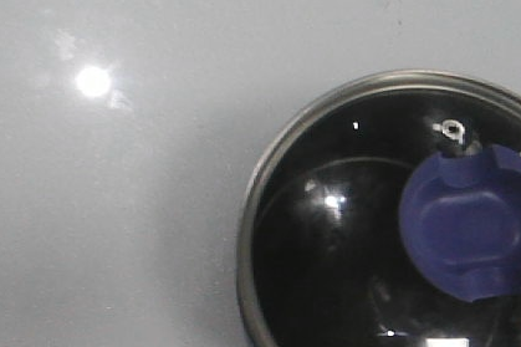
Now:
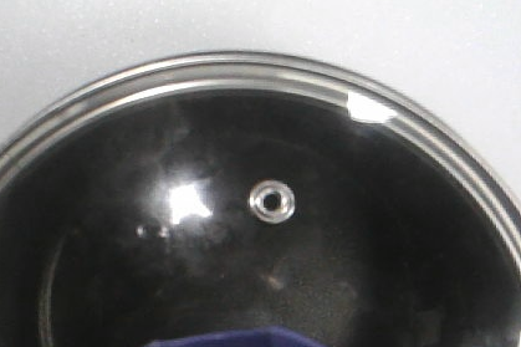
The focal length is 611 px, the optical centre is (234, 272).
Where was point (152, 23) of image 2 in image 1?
[306, 96]
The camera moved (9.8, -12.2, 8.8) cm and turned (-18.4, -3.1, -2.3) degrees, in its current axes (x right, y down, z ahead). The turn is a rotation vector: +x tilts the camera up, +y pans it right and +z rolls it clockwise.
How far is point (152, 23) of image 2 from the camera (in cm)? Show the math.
Match in image 1: (306, 96)
Lens distortion: small
Corrected for the turn = (306, 96) rotated by (18.4, 3.1, 2.3) degrees = (368, -146)
Disparity in x = 368 - 152 = 216 px
Pixels from centre = 368 - 234 = 134 px
Depth = (focal length * move right - pixels from centre * move ahead) / disparity = (611 * 9.8 - 134 * 8.8) / 216 = (5987.8 - 1179.2) / 216 = 4808.6 / 216 = 22.3 cm
